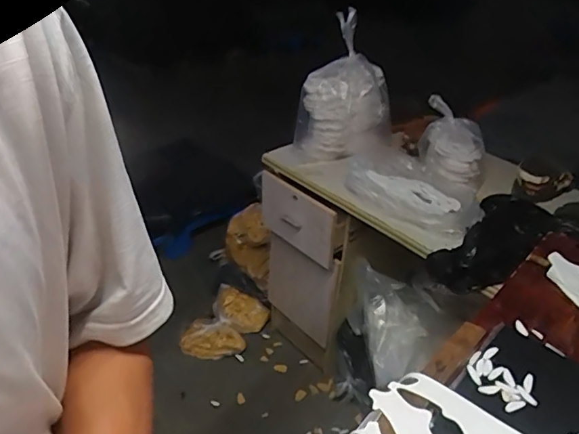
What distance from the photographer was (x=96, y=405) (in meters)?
0.364

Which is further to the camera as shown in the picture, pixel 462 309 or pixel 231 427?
pixel 231 427

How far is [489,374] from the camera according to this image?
67.1cm

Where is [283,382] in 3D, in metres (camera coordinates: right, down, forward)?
(-0.021, 0.572, 1.718)

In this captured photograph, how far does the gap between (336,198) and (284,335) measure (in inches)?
28.43

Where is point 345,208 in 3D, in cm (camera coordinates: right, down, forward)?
(14.4, -2.1, 129.6)

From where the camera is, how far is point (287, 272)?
168.6 centimetres

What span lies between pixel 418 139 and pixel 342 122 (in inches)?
10.06

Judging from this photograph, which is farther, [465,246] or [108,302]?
[465,246]

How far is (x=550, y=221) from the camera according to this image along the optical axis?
1095 millimetres

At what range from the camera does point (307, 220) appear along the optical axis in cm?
135.6

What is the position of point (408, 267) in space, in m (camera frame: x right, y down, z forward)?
(0.345, 0.145, 1.437)

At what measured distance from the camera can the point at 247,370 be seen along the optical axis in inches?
69.50

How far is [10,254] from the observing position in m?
0.244

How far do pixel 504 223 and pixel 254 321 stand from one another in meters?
1.043

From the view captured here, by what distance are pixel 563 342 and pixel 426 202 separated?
1.785 ft

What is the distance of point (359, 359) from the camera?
1536mm

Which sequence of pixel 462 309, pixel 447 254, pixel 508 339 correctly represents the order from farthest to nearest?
pixel 462 309 → pixel 447 254 → pixel 508 339

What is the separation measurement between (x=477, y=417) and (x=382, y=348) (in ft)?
2.747

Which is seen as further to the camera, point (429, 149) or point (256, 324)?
point (256, 324)

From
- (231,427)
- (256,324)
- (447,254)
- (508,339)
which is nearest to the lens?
(508,339)

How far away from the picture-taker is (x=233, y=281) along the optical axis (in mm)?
1989

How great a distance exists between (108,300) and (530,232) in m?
0.986
